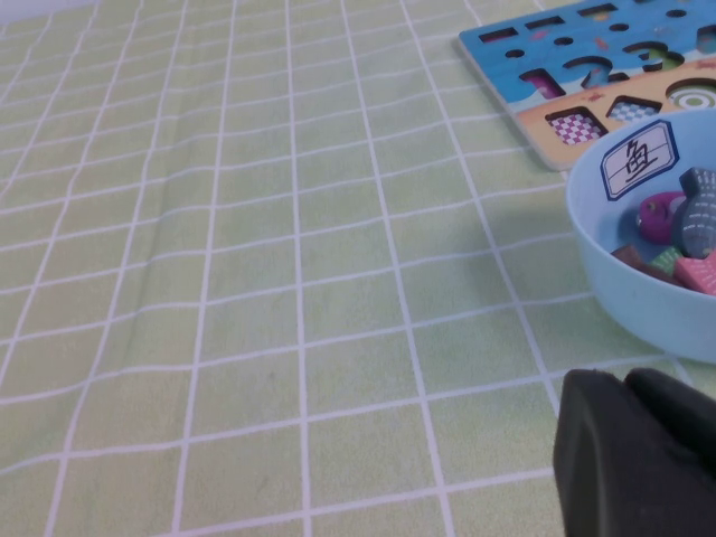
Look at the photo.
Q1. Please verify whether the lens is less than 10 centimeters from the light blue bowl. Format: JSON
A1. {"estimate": false}

